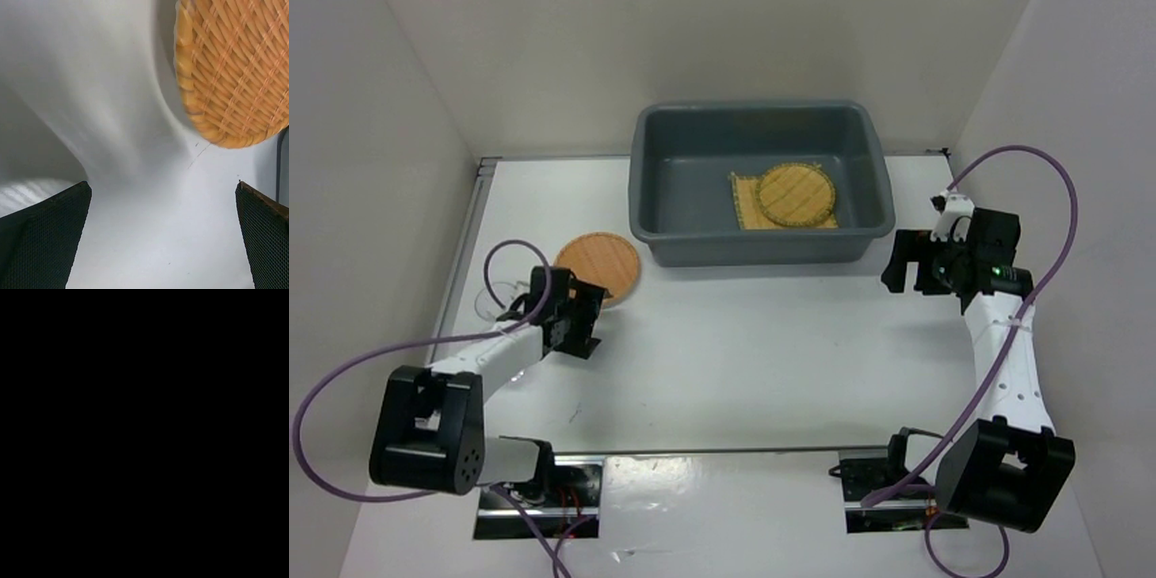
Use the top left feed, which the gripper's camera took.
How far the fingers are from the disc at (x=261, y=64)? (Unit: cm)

~10 centimeters

